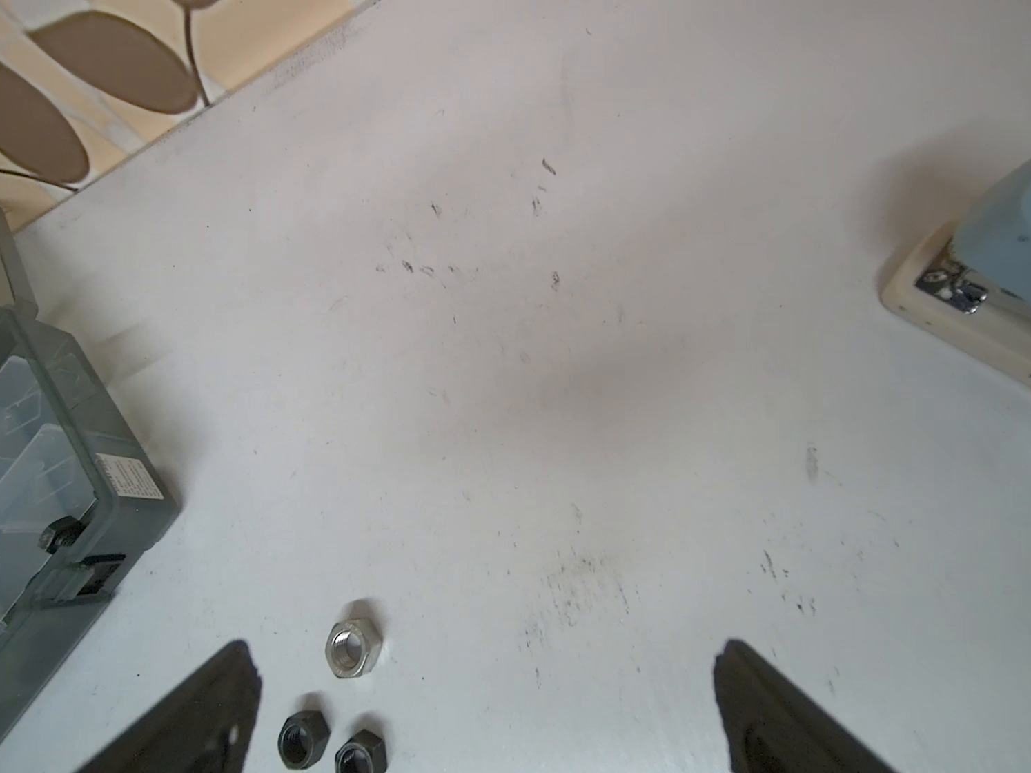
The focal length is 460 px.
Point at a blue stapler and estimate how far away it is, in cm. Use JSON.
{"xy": [1015, 283], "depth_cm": 15.1}
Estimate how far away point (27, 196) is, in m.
0.435
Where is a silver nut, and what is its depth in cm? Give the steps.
Position in the image: (352, 648)
Endpoints: (326, 656), (380, 638)
Size in pixels = √((380 − 326)² + (656 − 638)²) = 57 px
Actual size ≈ 3.0 cm
Depth = focal length × actual size ÷ size in pixels = 460 × 3.0 ÷ 57 = 24.2 cm
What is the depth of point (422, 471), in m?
0.248
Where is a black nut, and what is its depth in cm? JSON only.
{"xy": [301, 740], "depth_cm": 23.2}
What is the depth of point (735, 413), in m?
0.208
